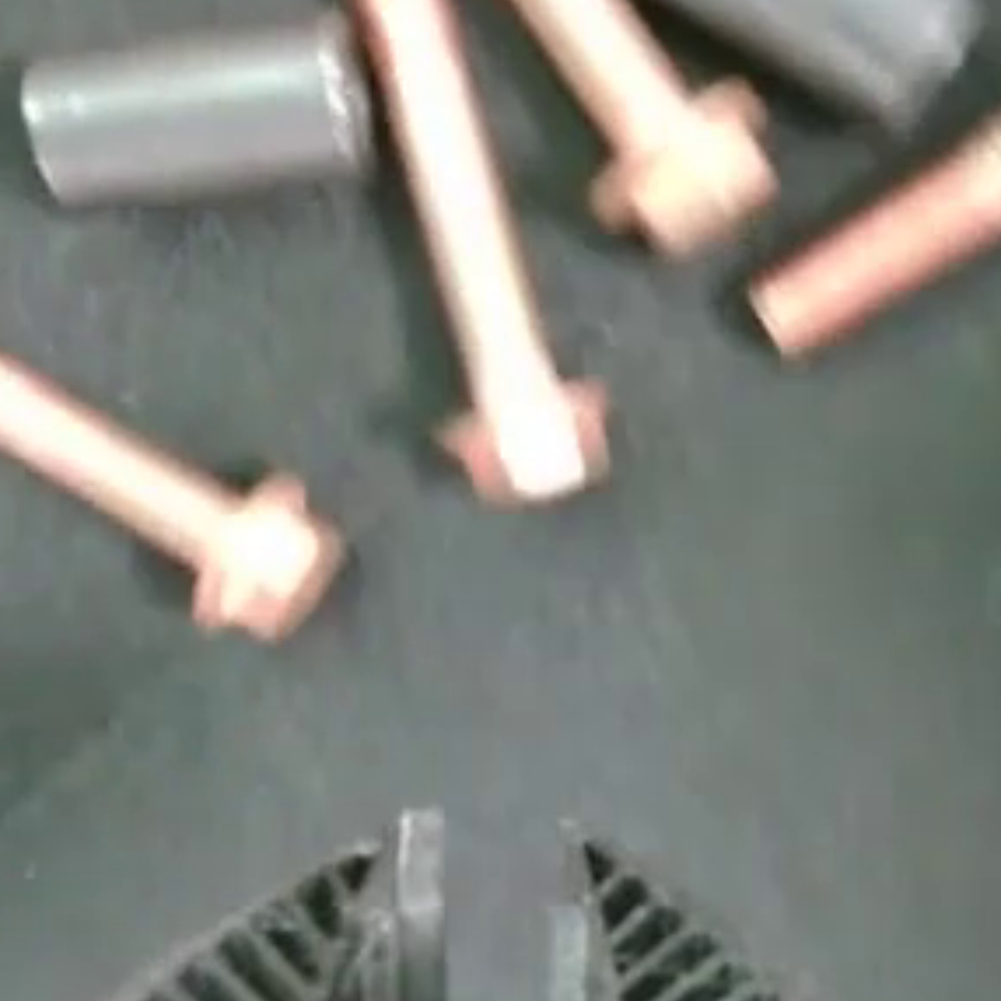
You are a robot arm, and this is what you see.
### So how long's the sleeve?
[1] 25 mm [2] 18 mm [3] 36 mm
3

